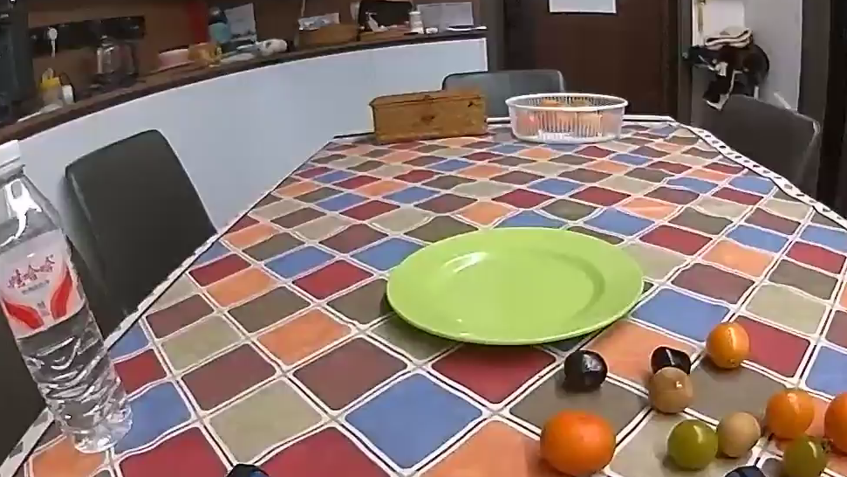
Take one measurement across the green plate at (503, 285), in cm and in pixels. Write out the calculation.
Real size ≈ 21.6 cm
Opposite edges: (387, 286), (642, 286)
Size in pixels = 642 − 387 = 255 px
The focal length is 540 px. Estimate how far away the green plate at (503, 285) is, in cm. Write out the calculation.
Depth = focal length × real size ÷ size in pixels = 540 × 21.6 ÷ 255 = 45.7 cm
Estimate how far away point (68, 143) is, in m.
0.828
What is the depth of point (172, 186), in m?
1.103
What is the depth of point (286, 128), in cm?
206.2
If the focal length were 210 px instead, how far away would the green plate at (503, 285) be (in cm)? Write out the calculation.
Depth = focal length × real size ÷ size in pixels = 210 × 21.6 ÷ 255 = 17.8 cm
